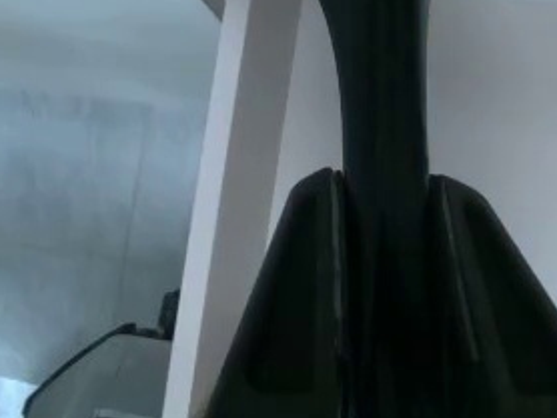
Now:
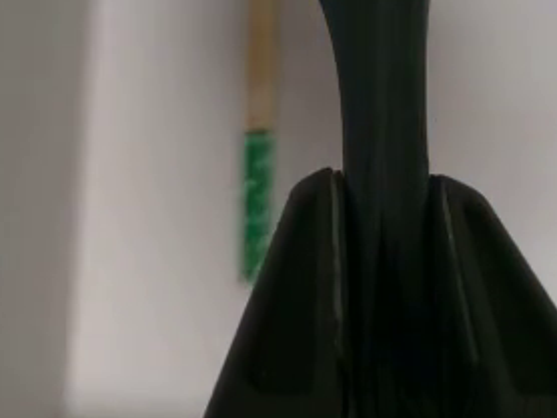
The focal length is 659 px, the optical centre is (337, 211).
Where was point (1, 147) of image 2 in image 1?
[256, 164]
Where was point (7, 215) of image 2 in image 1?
[253, 198]
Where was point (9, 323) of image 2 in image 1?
[247, 253]
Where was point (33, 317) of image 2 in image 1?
[254, 253]
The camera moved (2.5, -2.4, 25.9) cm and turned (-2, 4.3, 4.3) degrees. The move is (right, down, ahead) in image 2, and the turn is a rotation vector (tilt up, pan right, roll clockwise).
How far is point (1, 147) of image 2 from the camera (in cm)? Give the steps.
Match in image 1: (256, 164)
Lens distortion: small
With the camera's turn undone = (256, 164) rotated by (2, -4.3, -4.3) degrees = (201, 148)
Parallax in x = 201 − 1 = 200 px
Pixels from centre = 201 − 337 = -136 px
Depth = (focal length × move right − pixels from centre × move ahead) / parallax = (659 × 2.5 − (-136) × 25.9) / 200 = (1647.5 − (-3522.4)) / 200 = 5169.9 / 200 = 25.8 cm
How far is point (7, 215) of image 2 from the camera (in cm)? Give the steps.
Match in image 1: (253, 198)
Lens distortion: small
With the camera's turn undone = (253, 198) rotated by (2, -4.3, -4.3) degrees = (200, 183)
Parallax in x = 200 − 7 = 193 px
Pixels from centre = 200 − 337 = -137 px
Depth = (focal length × move right − pixels from centre × move ahead) / parallax = (659 × 2.5 − (-137) × 25.9) / 193 = (1647.5 − (-3548.3)) / 193 = 5195.8 / 193 = 26.9 cm
